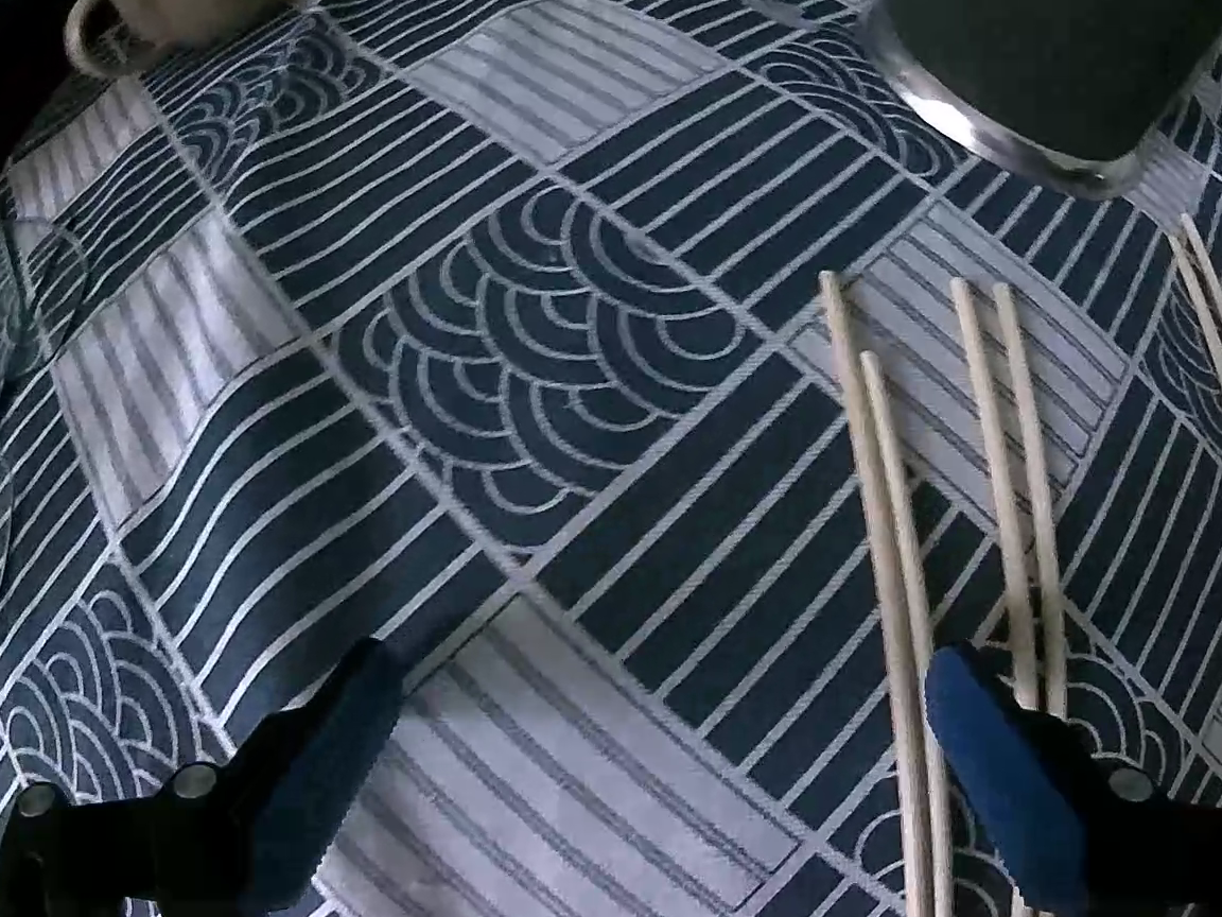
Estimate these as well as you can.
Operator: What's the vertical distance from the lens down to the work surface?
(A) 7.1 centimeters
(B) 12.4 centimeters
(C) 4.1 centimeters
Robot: B
